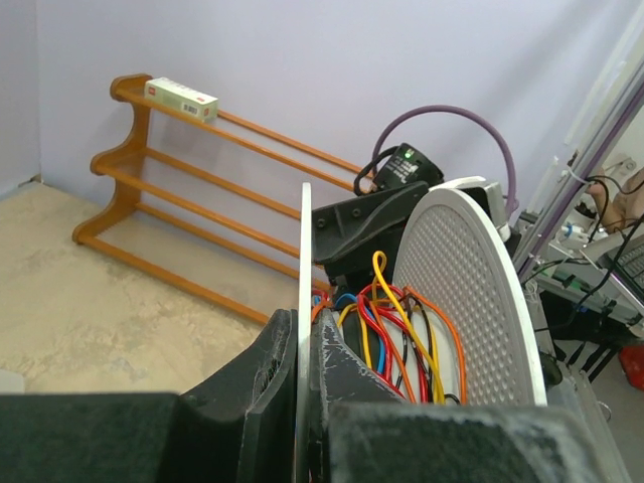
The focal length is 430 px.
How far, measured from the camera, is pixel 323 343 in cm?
10.6

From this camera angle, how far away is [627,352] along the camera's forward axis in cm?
258.9

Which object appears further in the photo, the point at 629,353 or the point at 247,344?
the point at 629,353

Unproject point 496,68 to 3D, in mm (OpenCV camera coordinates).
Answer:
(306, -302, 751)

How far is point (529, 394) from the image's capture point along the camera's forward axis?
11.5 cm

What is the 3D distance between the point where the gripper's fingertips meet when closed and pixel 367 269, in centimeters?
23.1

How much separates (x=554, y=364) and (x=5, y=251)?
1019 millimetres

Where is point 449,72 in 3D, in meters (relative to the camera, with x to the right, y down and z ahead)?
(0.225, -0.298, 0.760)

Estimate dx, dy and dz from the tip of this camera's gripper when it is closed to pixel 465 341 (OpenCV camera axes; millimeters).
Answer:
(60, 12, 15)

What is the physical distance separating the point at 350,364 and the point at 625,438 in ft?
8.734

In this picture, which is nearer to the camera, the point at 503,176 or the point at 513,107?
the point at 513,107

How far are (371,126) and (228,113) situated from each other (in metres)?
0.279

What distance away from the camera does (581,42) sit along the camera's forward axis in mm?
718

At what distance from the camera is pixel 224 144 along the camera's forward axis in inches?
34.92

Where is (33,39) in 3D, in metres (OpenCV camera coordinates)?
(-0.563, -0.394, 0.848)

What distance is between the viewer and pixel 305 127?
83.8cm

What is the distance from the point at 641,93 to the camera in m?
0.632

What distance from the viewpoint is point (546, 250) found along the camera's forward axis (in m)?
0.781

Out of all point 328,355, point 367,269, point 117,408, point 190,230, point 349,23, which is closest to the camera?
point 117,408

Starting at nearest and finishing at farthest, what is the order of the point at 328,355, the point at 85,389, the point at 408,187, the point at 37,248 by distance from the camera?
the point at 328,355 → the point at 408,187 → the point at 85,389 → the point at 37,248

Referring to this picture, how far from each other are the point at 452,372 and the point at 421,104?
70.4 cm

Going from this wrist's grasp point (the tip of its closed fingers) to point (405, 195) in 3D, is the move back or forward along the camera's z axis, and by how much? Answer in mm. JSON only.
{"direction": "forward", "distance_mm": 195}

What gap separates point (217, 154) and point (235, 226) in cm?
21.1

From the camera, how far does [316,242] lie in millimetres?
327

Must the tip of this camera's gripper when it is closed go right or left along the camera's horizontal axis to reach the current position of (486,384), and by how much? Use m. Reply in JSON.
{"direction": "right", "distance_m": 0.060}

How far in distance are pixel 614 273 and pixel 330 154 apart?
51.8cm
